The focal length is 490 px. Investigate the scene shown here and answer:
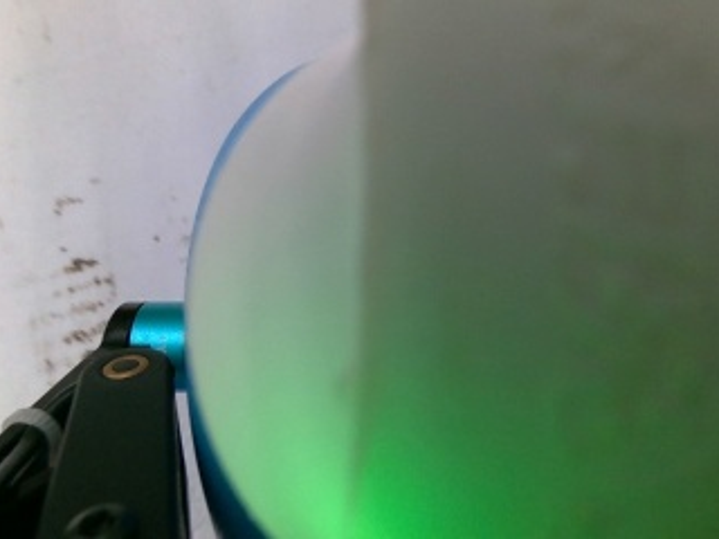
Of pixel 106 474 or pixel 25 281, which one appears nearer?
pixel 106 474

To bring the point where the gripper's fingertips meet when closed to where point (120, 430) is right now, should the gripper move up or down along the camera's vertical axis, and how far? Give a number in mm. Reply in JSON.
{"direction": "down", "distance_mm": 20}

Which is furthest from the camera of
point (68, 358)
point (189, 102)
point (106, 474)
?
point (189, 102)

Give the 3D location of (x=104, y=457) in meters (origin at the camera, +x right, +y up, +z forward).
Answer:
(-0.032, -0.024, 0.060)

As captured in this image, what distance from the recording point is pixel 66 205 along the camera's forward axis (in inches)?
9.61

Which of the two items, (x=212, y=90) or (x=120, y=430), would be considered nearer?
(x=120, y=430)

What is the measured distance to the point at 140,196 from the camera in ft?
0.808

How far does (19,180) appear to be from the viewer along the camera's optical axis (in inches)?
9.64

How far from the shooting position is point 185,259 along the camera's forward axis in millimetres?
243

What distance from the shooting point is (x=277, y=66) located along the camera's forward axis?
0.847ft

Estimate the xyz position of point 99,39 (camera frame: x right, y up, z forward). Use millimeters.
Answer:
(-140, 124, 257)

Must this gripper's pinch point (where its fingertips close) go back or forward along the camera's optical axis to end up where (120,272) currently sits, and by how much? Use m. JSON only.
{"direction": "forward", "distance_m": 0.129}

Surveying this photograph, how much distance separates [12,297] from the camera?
237 millimetres

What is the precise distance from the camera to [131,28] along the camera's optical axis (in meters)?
0.258

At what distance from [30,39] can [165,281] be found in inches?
6.04

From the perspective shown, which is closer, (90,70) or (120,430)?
(120,430)

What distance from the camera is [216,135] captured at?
0.826 ft

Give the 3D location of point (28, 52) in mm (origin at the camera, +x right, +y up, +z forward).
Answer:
(-178, 116, 254)

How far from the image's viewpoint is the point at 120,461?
0.196 feet

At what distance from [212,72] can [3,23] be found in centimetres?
11.8

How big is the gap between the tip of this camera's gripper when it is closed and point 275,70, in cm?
18.9

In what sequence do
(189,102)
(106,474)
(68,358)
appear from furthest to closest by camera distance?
(189,102) > (68,358) > (106,474)

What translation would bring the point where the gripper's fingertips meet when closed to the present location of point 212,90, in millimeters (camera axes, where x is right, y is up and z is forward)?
(-85, 96, 143)

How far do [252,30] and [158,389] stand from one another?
0.783ft

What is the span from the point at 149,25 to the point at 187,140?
69 millimetres

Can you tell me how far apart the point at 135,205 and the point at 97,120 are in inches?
2.03
